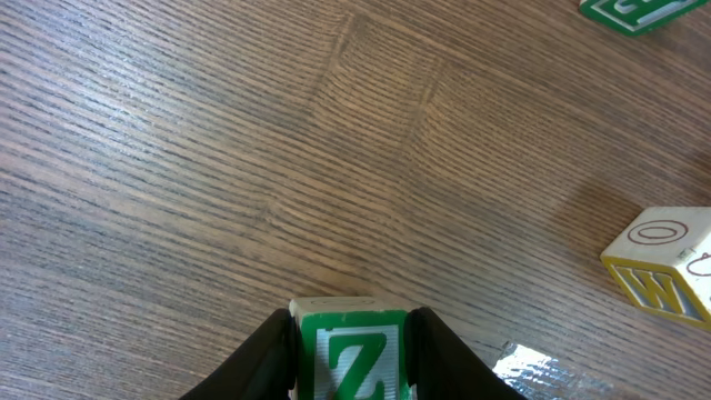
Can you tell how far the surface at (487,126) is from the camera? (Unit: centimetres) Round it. Maybe 14 centimetres.
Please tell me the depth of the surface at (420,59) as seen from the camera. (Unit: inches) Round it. That's 5 inches.
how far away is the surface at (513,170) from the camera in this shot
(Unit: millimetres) It's roughly 140 millimetres from the lens.
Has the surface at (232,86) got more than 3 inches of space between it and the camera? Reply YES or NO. YES
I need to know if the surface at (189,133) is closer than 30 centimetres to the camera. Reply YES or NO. YES
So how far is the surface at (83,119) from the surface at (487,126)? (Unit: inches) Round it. Somewhere around 5 inches.
